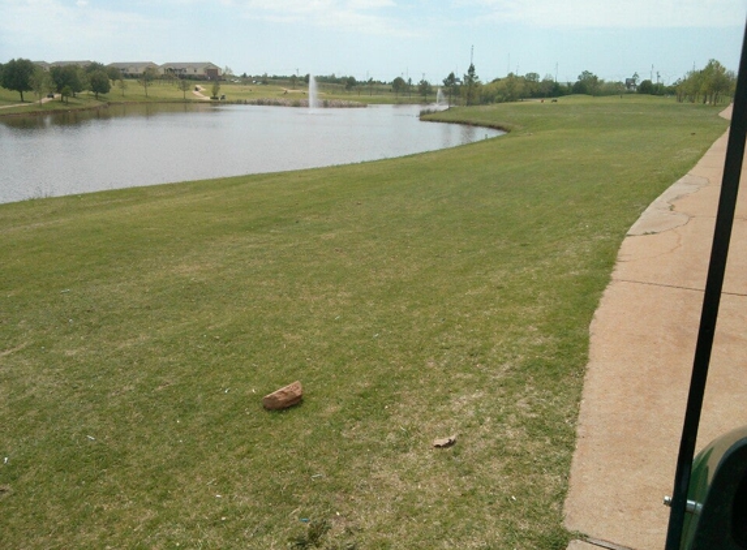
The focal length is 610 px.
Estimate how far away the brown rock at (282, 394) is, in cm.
428.1
